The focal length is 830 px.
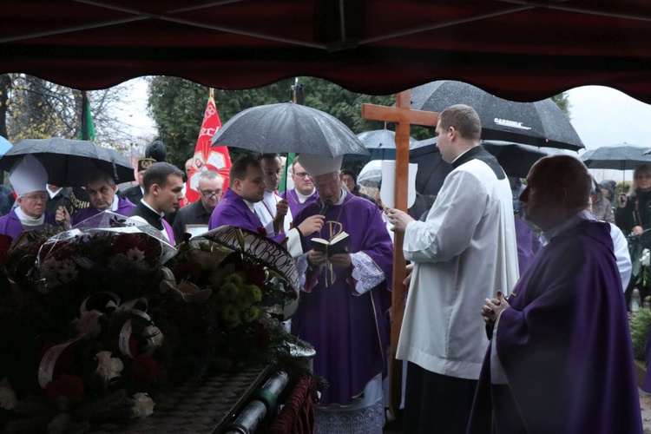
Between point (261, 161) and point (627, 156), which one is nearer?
point (261, 161)

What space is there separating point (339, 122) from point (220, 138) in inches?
37.2

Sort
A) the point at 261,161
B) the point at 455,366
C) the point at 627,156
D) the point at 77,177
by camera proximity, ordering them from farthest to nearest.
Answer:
1. the point at 627,156
2. the point at 77,177
3. the point at 261,161
4. the point at 455,366

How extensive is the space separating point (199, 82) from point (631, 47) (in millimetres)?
1978

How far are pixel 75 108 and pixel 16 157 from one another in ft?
45.4

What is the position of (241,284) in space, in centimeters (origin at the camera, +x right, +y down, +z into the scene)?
(-29, 23, 284)

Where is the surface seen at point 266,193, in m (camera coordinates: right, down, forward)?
(-0.48, -0.19, 6.76)

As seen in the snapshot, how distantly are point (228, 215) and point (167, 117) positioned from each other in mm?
19289

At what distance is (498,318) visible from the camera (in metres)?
4.12

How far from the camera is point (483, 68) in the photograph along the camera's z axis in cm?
388

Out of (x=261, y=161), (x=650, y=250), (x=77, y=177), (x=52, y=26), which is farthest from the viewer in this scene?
(x=650, y=250)

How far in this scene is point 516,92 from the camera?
13.0 feet

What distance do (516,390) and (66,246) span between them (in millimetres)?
2422

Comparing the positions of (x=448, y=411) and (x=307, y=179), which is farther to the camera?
(x=307, y=179)

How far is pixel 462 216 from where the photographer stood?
17.1ft

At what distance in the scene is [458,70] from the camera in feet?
12.7

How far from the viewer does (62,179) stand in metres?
7.80

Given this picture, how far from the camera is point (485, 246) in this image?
5285mm

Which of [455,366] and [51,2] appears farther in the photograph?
[455,366]

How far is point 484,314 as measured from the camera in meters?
4.24

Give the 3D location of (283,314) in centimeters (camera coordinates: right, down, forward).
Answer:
(-16, 38, 323)

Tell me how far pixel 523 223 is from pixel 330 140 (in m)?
2.17

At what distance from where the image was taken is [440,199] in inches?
212
